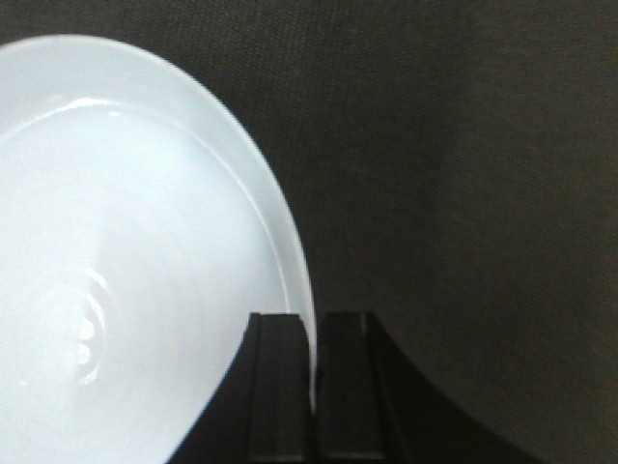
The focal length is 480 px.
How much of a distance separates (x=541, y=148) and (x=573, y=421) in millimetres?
98

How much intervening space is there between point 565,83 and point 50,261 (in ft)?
0.641

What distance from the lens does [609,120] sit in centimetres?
17.8

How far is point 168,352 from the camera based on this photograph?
0.158 meters

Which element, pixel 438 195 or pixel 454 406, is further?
pixel 438 195

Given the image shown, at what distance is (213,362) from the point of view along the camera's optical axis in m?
0.145

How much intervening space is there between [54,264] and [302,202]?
8.8cm

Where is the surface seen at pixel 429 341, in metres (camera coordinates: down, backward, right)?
(0.045, -0.173, 0.044)

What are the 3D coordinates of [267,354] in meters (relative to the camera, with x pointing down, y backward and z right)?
(0.027, -0.095, -0.008)

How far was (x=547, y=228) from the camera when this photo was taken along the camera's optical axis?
176 mm

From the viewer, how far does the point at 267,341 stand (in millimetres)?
99

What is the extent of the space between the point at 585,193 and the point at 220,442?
0.162 metres

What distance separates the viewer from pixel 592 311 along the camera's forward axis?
173mm

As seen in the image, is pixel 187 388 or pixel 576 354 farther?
pixel 576 354

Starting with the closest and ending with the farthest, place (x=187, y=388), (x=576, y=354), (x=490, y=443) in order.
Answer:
(x=490, y=443) < (x=187, y=388) < (x=576, y=354)

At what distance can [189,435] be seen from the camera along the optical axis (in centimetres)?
7.6

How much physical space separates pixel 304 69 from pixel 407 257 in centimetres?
8.1

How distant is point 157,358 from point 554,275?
0.142 m

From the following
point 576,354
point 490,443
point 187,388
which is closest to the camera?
point 490,443

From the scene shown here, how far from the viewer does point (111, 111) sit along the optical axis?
164 mm

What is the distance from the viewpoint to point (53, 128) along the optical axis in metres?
0.168

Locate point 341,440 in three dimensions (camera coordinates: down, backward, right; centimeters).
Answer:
(3.5, -7.6, 0.5)
